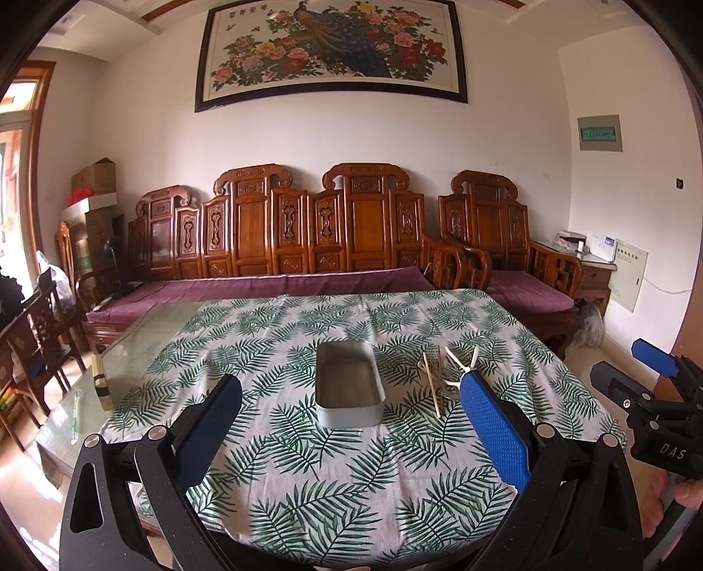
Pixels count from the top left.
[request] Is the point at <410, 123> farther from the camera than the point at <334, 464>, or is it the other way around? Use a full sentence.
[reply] Between the point at <410, 123> and the point at <334, 464>, the object deeper in the scene is the point at <410, 123>.
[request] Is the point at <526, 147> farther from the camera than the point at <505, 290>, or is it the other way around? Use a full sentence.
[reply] Between the point at <526, 147> and the point at <505, 290>, the object deeper in the scene is the point at <526, 147>.
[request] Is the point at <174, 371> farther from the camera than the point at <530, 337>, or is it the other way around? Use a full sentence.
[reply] Between the point at <174, 371> and the point at <530, 337>, the object deeper in the scene is the point at <530, 337>.
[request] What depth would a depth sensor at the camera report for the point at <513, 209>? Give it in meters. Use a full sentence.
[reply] Relative to the camera, the point at <513, 209> sits at a depth of 1.6 m.
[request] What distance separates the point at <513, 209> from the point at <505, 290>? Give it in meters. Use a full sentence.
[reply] The vector from the point at <513, 209> to the point at <505, 290> has a length of 0.8 m.
